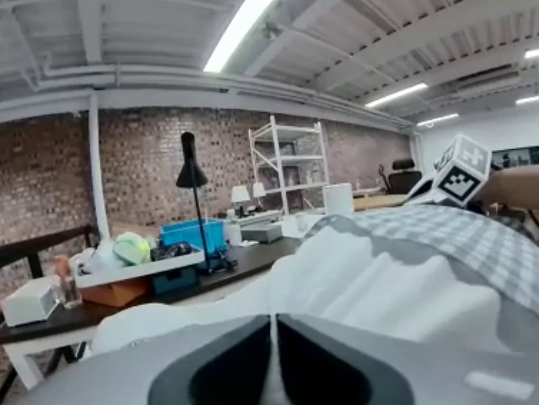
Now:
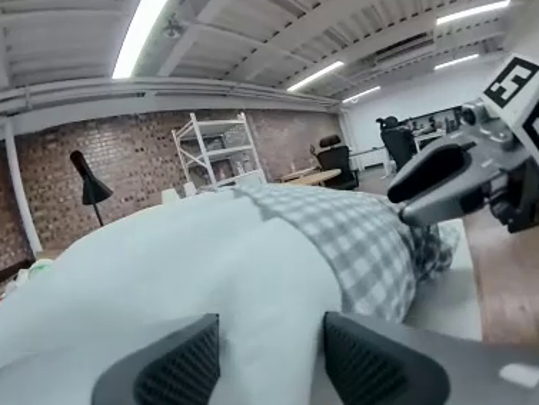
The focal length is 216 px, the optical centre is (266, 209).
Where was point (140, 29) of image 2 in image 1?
[240, 26]
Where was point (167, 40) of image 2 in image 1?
[261, 42]
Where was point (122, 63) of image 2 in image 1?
[215, 58]
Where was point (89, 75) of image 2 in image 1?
[179, 64]
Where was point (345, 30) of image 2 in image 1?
[431, 52]
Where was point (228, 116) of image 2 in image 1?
[303, 124]
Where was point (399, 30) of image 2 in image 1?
[485, 58]
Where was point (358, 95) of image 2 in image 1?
[434, 119]
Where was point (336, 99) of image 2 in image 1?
[410, 121]
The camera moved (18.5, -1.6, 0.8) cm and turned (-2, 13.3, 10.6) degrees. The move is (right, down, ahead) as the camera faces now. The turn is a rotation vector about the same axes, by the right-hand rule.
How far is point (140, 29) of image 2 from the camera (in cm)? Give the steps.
Match in image 1: (240, 26)
Lens distortion: too large to triangulate
Estimated depth ≈ 126.8 cm
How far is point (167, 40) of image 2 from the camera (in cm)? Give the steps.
Match in image 1: (261, 42)
Lens distortion: too large to triangulate
Estimated depth ≈ 204.7 cm
